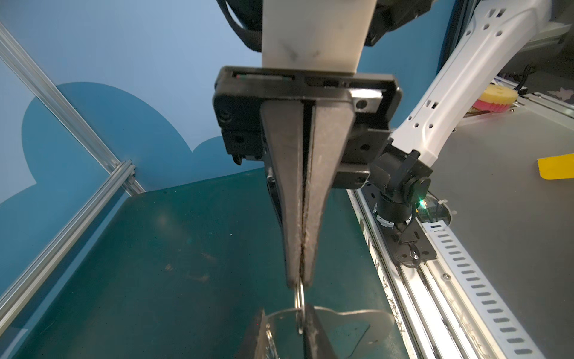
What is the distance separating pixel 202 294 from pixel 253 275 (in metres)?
0.101

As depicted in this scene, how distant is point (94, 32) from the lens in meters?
0.428

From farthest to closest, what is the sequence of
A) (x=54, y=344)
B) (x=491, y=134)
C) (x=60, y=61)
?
(x=491, y=134) → (x=60, y=61) → (x=54, y=344)

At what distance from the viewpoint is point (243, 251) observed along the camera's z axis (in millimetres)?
432

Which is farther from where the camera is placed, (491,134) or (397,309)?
(491,134)

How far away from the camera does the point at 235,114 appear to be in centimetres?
10.8

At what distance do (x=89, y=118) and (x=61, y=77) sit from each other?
0.296ft

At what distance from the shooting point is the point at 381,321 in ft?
0.978

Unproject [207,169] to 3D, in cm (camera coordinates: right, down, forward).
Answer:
(-24.4, -8.8, 64.6)

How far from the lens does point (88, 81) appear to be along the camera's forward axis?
48.1 cm

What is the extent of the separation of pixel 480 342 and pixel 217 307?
0.389 meters

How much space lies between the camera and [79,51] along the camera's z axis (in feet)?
1.462

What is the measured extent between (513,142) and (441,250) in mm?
379

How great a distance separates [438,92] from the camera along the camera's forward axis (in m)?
0.285

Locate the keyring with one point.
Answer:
(350, 323)

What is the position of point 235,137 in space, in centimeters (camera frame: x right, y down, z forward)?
(-2.9, -3.5, 12.2)

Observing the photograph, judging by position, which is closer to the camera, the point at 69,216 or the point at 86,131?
the point at 69,216

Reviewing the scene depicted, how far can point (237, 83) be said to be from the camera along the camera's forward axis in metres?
0.103
